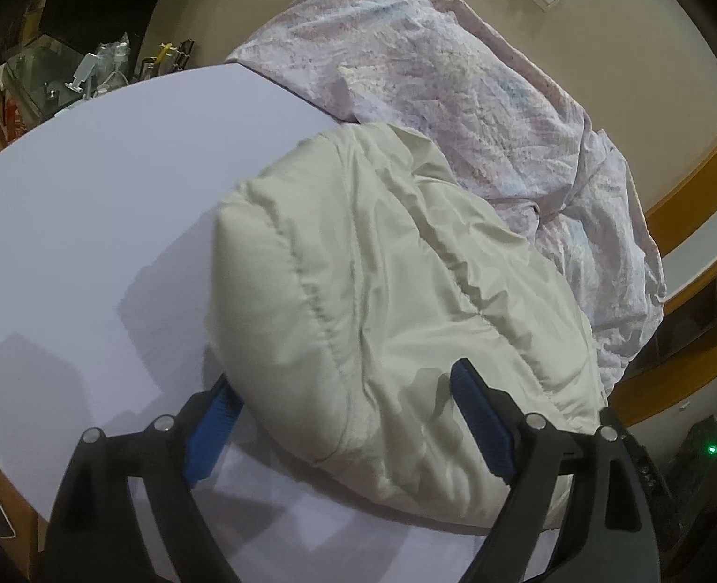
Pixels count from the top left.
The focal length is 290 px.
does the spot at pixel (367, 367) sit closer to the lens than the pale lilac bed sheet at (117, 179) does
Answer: yes
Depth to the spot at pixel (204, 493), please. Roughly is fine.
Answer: Depth: 9 cm.
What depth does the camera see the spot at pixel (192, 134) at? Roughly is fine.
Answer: 19 cm from the camera.
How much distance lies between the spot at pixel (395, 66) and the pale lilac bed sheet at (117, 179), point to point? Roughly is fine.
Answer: It comes to 37 cm.
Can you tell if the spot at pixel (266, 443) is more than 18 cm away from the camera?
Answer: no
